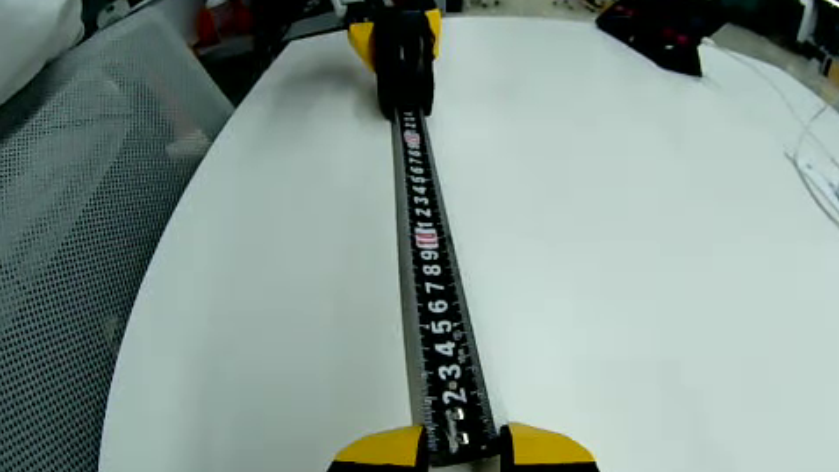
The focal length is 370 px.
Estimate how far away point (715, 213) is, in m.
0.21
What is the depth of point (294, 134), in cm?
27.0
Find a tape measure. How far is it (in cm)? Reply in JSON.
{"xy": [443, 351], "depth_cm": 14.1}
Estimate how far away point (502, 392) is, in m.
0.14
